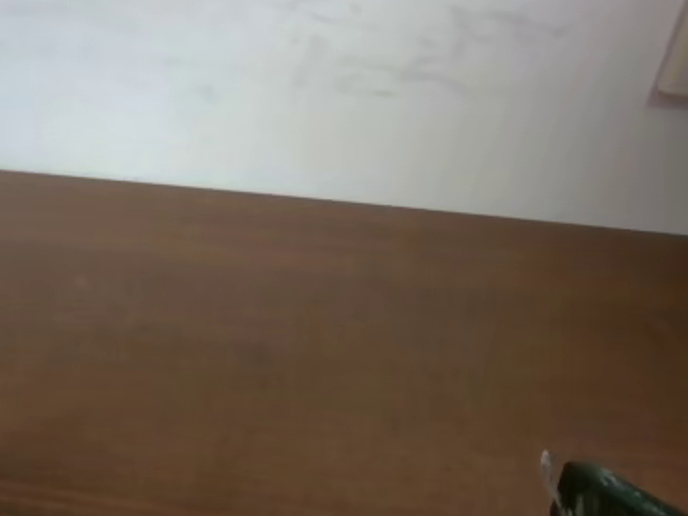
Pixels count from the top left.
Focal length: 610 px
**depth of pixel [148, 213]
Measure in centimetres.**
55cm.

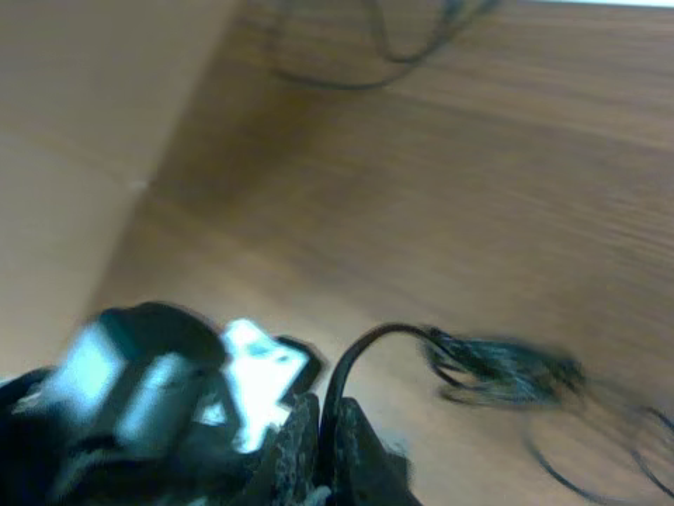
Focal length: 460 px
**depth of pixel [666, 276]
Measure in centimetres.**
41cm.

